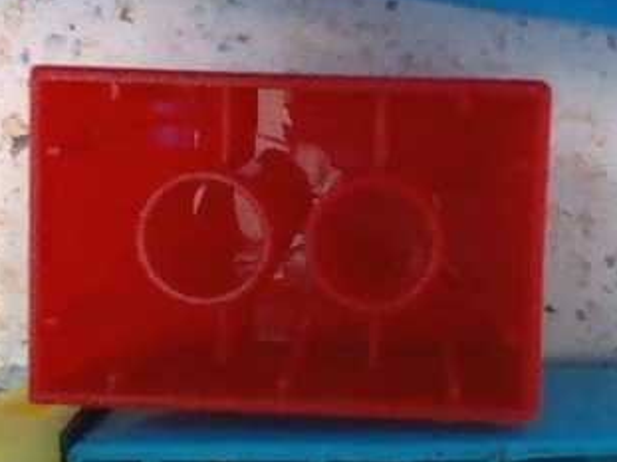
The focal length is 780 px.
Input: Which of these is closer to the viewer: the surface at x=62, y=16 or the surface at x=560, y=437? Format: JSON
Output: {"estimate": "surface at x=560, y=437"}
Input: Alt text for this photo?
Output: A red toy brick shows its hollow underside with two round tubes, against a speckled surface with blue and yellow objects at the edges.
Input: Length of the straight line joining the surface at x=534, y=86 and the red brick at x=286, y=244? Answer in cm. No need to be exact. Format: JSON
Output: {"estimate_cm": 3}
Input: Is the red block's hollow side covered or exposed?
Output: Exposed
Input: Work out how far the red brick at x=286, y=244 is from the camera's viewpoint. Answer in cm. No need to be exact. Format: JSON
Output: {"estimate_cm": 8}
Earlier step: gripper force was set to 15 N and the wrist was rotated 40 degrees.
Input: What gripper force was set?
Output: 15 N
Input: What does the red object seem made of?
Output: Plastic
